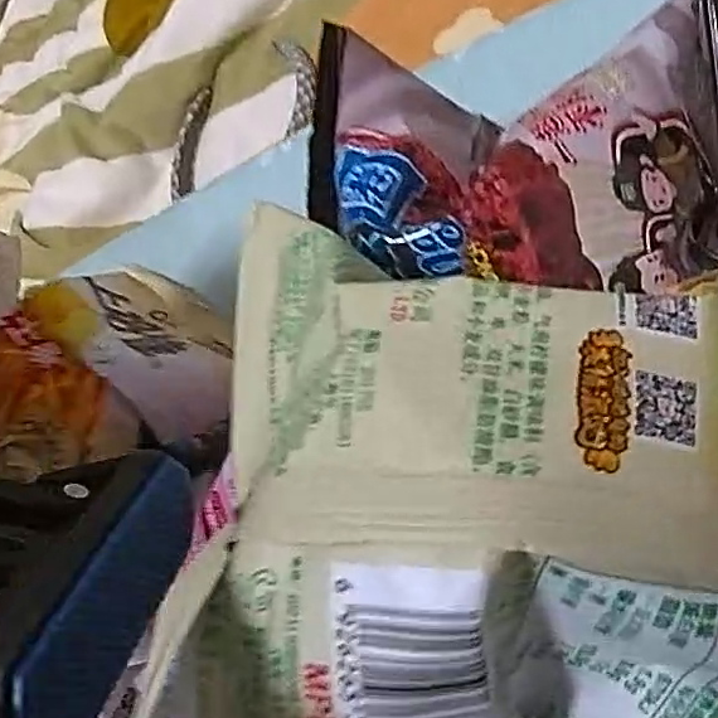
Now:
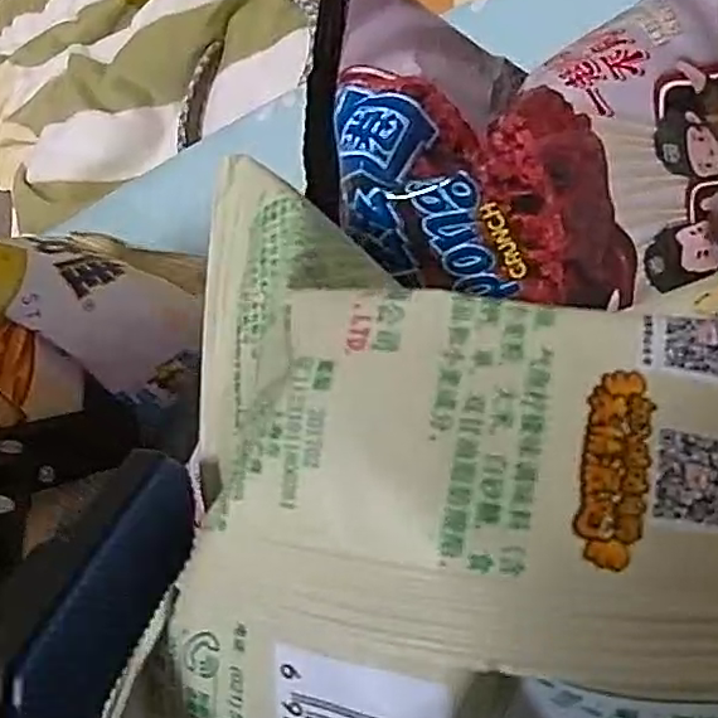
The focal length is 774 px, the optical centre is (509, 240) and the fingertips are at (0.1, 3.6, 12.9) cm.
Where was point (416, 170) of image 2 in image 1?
[409, 217]
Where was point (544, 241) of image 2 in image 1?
[522, 273]
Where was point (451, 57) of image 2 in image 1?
[435, 117]
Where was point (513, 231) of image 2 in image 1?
[495, 265]
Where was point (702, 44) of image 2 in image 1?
[652, 97]
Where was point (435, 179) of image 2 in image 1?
[426, 224]
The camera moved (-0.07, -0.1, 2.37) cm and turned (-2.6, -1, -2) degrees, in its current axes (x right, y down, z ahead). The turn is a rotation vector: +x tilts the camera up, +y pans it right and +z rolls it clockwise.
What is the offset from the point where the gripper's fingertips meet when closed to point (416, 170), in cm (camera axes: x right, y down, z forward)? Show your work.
Match in image 1: (409, 217)
Lens distortion: small
Corrected for the turn = (409, 217) rotated by (2.6, 1, 2) degrees = (424, 179)
Shift in y = 179 - 170 = 9 px, too small to triangulate
Depth ≈ 14.1 cm
Right of the camera = (x - centre x) × depth / focal length = (416 - 509) × 14.1 / 774 = -1.7 cm
Down from the camera = (y - centre y) × depth / focal length = (170 - 240) × 14.1 / 774 = -1.3 cm
From the fingertips = (right, down, depth) - fingertips = (-1.7, -1.3, 14.1) - (0.1, 3.6, 12.9) = (-1.8, -4.9, 1.2) cm
Between the fingers? no
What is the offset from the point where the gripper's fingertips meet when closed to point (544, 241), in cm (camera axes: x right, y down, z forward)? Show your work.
Match in image 1: (522, 273)
Lens distortion: small
Corrected for the turn = (522, 273) rotated by (2.6, 1, 2) degrees = (535, 239)
Shift in x = 535 - 544 = -9 px, too small to triangulate
Depth ≈ 13.4 cm
Right of the camera = (x - centre x) × depth / focal length = (544 - 509) × 13.4 / 774 = 0.6 cm
Down from the camera = (y - centre y) × depth / focal length = (241 - 240) × 13.4 / 774 = 0.0 cm
From the fingertips = (right, down, depth) - fingertips = (0.6, 0.0, 13.4) - (0.1, 3.6, 12.9) = (0.5, -3.6, 0.5) cm
Between the fingers? no
